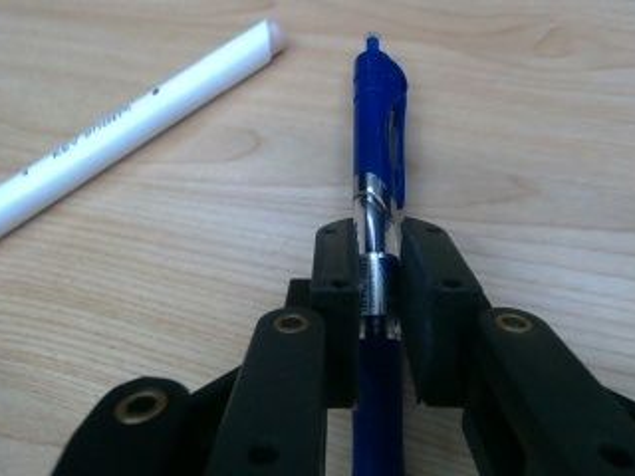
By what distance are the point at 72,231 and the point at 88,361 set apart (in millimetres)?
44

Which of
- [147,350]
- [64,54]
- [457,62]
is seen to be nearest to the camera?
[147,350]

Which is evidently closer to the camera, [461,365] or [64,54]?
[461,365]

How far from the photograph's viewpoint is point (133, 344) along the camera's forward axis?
0.123 meters

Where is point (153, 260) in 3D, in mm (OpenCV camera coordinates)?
(-49, 7, 132)

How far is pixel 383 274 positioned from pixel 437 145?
0.193 ft

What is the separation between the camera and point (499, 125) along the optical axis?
13.3 centimetres

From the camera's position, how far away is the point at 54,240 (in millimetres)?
140

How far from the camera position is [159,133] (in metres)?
0.151

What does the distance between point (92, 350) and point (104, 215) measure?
4.3 cm

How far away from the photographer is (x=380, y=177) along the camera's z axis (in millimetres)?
103

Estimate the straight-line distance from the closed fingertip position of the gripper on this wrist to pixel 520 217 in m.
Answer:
0.048

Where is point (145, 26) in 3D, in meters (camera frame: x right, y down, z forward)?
(-0.069, -0.085, 0.175)

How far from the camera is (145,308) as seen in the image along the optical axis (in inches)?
4.98

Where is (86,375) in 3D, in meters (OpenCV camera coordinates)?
(-0.064, 0.038, 0.121)

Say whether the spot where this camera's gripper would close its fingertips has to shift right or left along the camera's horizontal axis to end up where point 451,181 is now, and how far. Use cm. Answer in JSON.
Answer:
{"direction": "right", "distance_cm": 2.7}

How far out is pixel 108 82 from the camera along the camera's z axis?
165 mm

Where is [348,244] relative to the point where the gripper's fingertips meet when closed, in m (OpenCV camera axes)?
(-0.007, -0.007, -0.019)

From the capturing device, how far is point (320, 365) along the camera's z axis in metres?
0.064

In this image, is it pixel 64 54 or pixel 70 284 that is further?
pixel 64 54

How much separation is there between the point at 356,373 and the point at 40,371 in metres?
0.097

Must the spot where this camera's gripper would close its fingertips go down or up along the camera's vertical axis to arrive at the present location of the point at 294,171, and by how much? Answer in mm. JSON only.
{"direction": "up", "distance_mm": 30}

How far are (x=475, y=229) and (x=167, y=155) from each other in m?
0.102

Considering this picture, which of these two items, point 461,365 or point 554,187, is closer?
point 461,365

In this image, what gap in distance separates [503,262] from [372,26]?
0.099 metres

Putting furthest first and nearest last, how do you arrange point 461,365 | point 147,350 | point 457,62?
point 457,62 → point 147,350 → point 461,365

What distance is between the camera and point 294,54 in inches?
6.20
